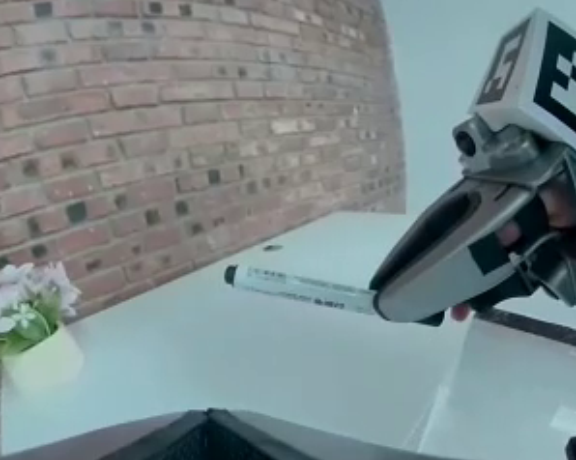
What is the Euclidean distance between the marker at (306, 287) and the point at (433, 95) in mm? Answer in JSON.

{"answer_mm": 1800}

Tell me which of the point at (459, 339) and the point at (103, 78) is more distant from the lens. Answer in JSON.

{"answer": "point at (103, 78)"}

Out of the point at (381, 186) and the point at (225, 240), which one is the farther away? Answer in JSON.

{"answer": "point at (381, 186)"}

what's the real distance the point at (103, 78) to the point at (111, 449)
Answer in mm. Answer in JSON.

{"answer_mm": 753}

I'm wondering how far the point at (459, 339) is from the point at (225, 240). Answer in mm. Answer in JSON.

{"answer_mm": 643}

